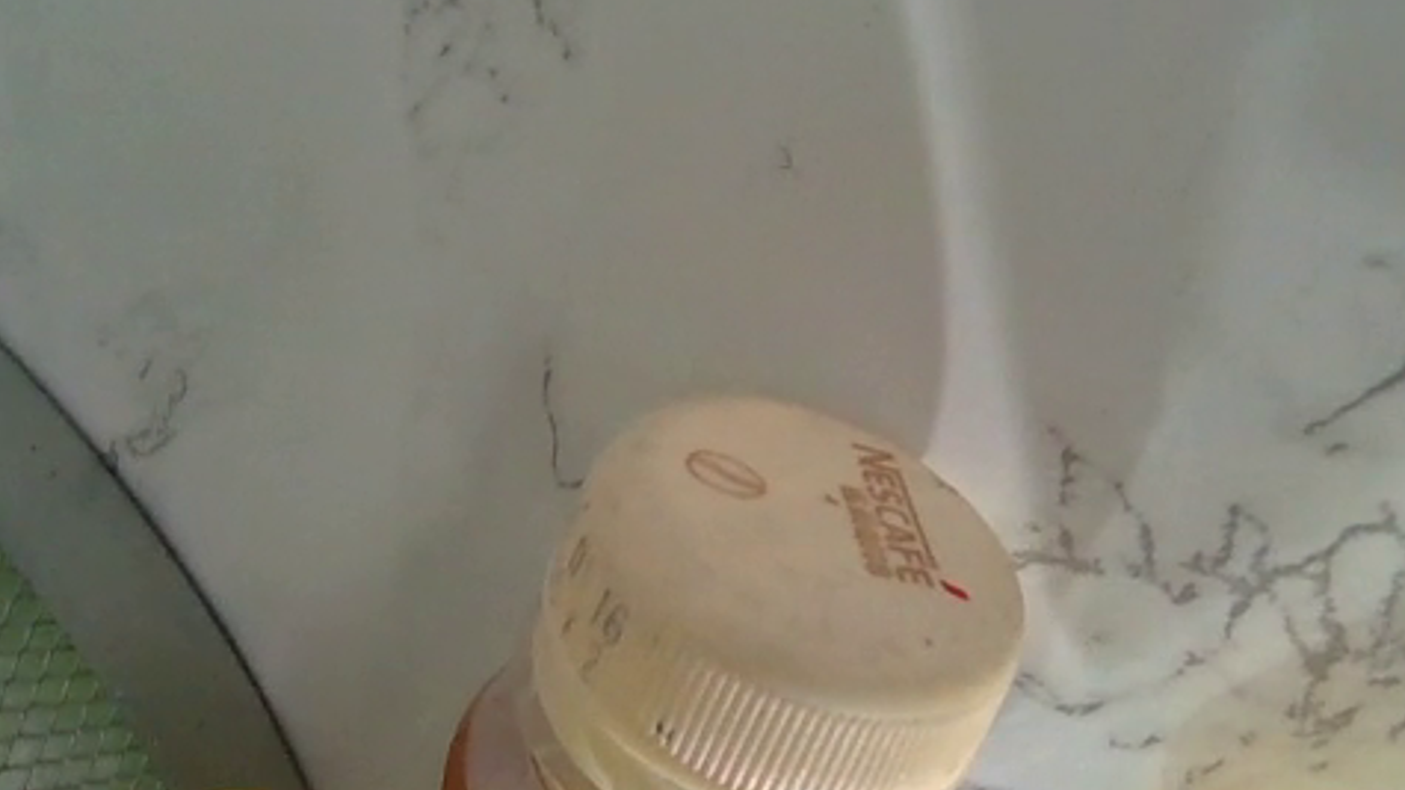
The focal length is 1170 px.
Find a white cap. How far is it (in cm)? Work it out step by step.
Location: (779, 625)
Edges: (559, 550), (985, 727)
Span in pixels = √((985 - 559)² + (727 - 550)²) = 461 px
True span ≈ 3.0 cm
Depth = focal length × true span / span in pixels = 1170 × 3.0 / 461 = 7.6 cm
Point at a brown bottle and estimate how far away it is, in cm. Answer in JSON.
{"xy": [693, 788], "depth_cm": 7.2}
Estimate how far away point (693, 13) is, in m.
0.084
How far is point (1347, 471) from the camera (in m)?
0.077
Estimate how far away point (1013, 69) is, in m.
0.075
